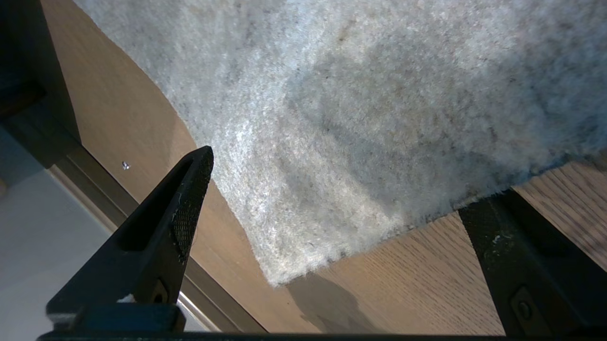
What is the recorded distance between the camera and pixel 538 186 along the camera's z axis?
144 millimetres
